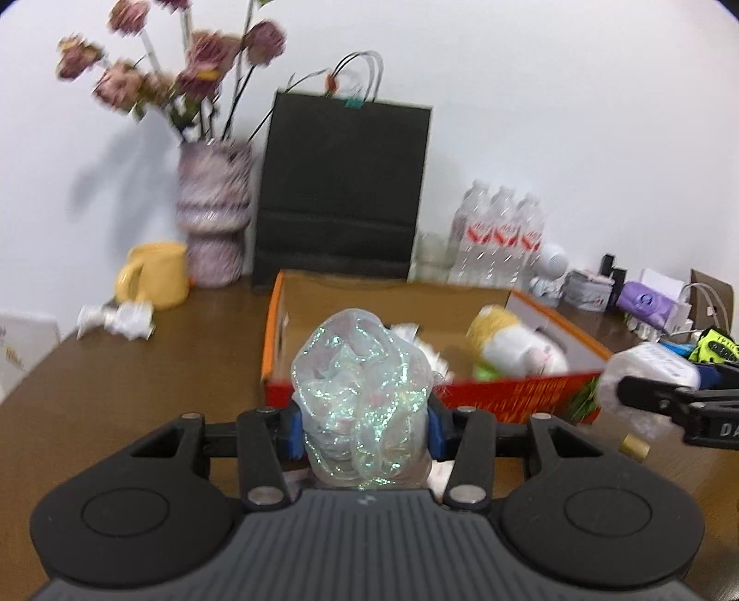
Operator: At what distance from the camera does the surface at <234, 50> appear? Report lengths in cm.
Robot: 34.1cm
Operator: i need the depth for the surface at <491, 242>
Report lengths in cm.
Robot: 63.6cm
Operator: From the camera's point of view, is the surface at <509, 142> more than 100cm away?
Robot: no
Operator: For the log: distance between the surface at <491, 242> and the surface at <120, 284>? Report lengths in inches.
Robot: 24.8in
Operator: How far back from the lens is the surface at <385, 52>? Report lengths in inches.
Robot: 20.4in
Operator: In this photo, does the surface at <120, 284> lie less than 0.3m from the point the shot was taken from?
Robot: no
